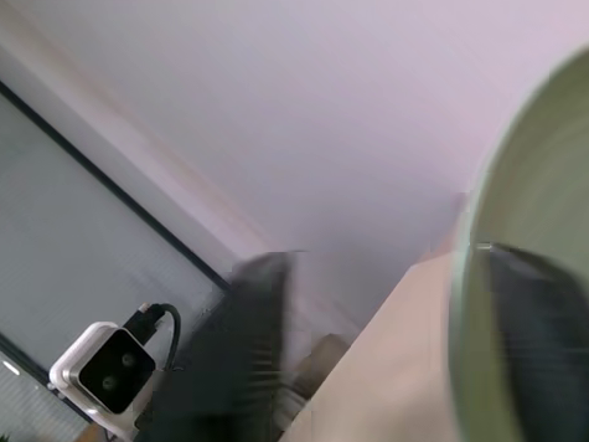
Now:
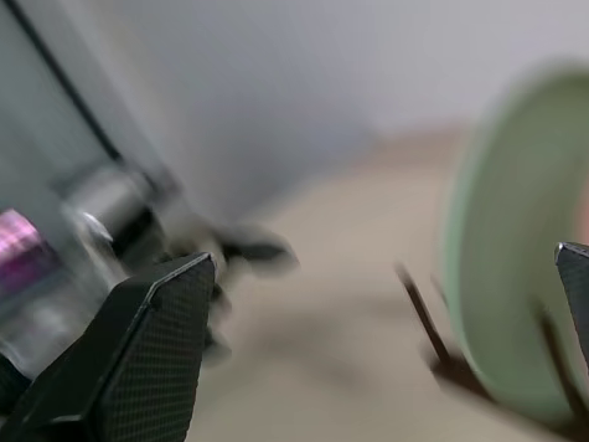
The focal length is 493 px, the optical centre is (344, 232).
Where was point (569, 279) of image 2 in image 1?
on the gripper
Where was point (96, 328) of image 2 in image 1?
on the gripper
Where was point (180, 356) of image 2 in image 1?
on the gripper
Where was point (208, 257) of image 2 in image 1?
on the gripper
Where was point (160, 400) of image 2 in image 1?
on the gripper
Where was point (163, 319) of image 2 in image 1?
on the gripper
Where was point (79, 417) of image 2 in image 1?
on the gripper
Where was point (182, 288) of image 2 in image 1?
on the gripper
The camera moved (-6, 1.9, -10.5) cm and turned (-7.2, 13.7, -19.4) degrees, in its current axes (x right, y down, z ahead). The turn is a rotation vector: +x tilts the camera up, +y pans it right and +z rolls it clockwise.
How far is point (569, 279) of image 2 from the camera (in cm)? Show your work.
Same point in image 1: it moves with the camera, so can't triangulate
Depth: about 9.8 cm
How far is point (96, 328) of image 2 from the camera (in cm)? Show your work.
Same point in image 1: it moves with the camera, so can't triangulate
Depth: about 6.6 cm
